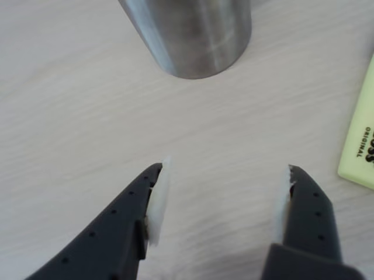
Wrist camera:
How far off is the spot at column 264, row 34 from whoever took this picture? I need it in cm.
18.7
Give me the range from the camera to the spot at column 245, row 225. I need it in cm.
15.0
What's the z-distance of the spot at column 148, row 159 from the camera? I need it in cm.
18.3
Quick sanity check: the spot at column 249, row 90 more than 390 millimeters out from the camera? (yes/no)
No
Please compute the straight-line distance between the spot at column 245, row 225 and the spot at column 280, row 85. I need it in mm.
119
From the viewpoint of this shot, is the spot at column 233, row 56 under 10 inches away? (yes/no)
Yes
